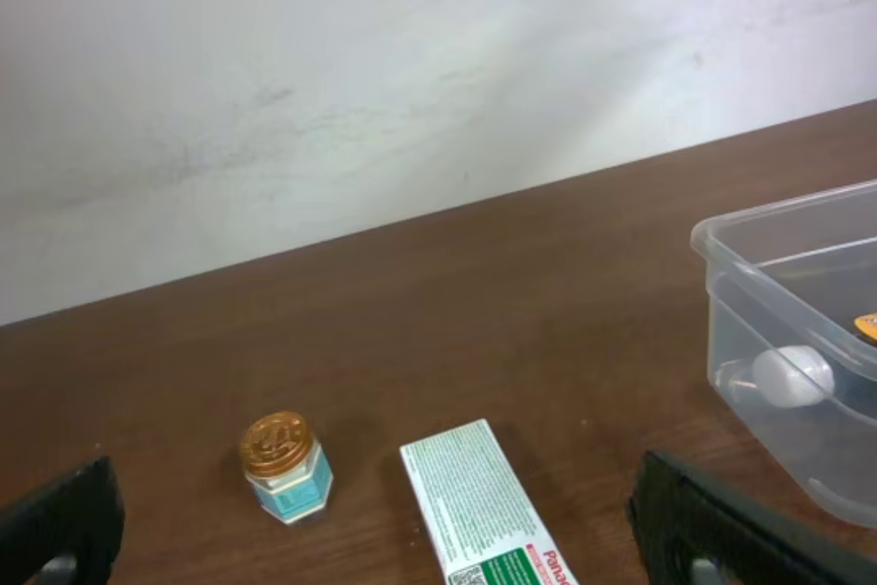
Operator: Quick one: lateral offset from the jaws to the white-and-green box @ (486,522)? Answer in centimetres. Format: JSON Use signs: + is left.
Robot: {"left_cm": -4.8}
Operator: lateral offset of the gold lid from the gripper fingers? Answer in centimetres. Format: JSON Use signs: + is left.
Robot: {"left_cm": 4.9}
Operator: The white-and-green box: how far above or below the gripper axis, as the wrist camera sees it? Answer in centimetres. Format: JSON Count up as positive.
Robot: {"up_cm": -12.2}
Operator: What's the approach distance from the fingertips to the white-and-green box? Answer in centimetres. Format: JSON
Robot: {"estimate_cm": 9.6}
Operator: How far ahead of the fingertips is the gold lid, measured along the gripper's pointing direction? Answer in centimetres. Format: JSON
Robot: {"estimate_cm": 13.7}
